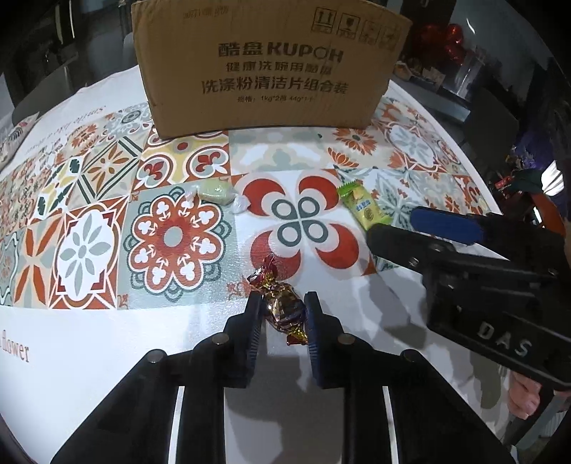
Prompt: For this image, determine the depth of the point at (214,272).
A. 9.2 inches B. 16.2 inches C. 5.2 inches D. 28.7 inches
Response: C. 5.2 inches

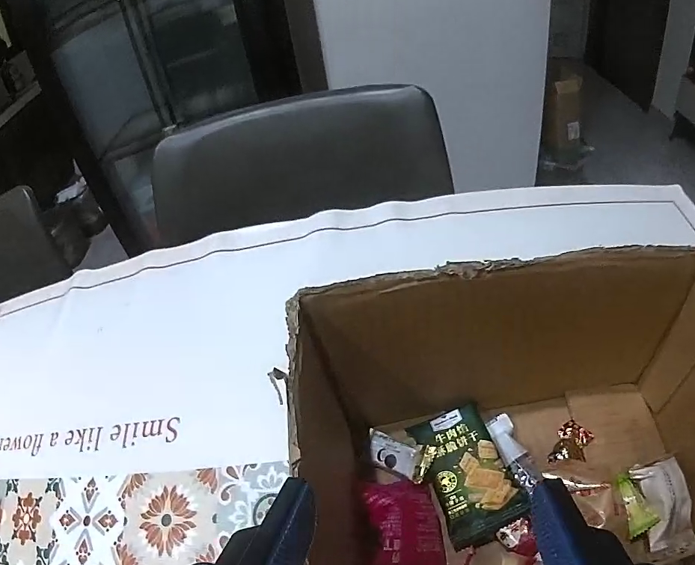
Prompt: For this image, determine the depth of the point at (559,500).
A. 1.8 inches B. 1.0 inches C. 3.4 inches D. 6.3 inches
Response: C. 3.4 inches

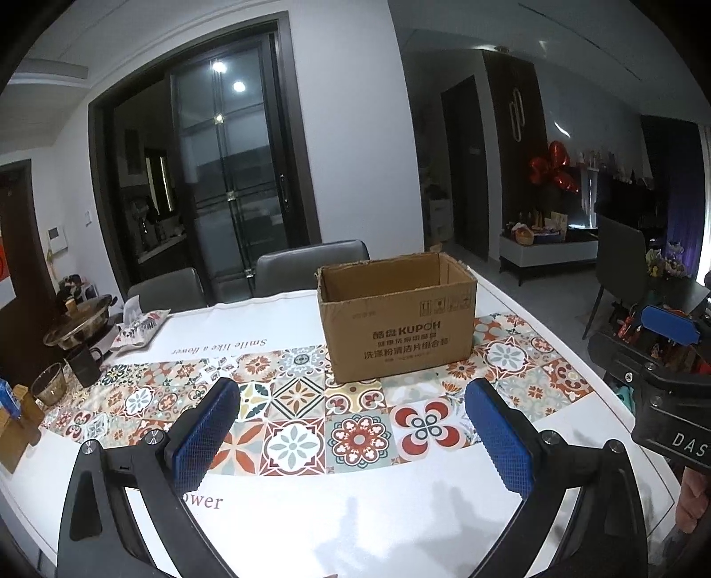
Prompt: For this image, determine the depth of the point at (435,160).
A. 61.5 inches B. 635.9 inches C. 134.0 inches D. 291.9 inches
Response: C. 134.0 inches

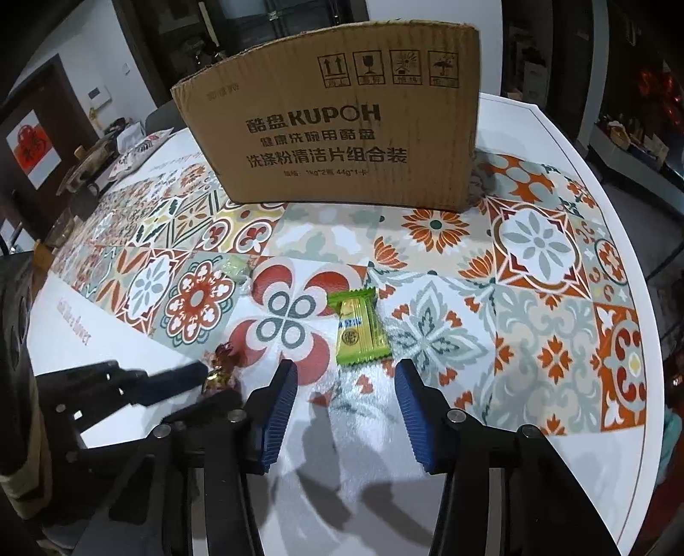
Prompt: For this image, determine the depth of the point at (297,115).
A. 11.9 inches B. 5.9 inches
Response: B. 5.9 inches

